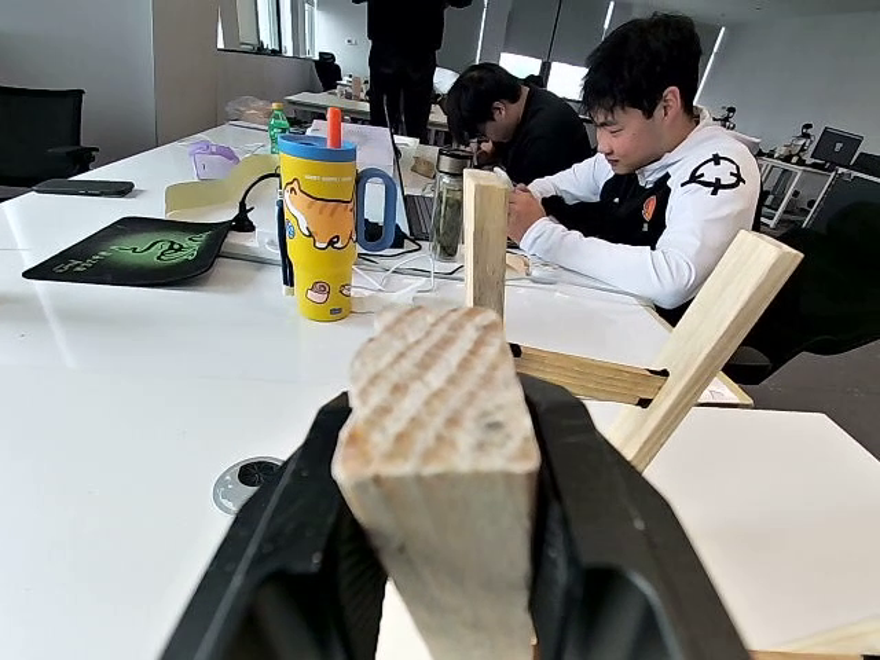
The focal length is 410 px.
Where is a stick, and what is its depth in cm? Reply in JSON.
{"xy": [435, 461], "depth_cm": 5.7}
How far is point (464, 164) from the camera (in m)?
0.708
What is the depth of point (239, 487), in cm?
31.5
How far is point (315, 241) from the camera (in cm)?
47.9
